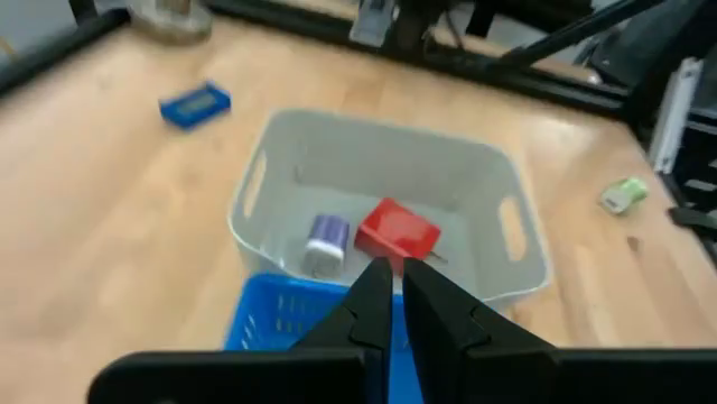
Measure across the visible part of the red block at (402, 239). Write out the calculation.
True span ≈ 5.7 cm
Edges: (368, 215), (427, 257)
Apparent span = sqrt((427 - 368)^2 + (257 - 215)^2) = 72 px
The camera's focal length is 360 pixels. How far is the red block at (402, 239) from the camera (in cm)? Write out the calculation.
Depth = focal length * true span / apparent span = 360 * 5.7 / 72 = 28.5 cm
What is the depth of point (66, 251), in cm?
25.5
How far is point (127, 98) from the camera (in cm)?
37.4
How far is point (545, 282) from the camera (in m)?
0.212
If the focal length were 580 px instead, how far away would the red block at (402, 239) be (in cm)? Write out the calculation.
Depth = focal length * true span / apparent span = 580 * 5.7 / 72 = 45.9 cm
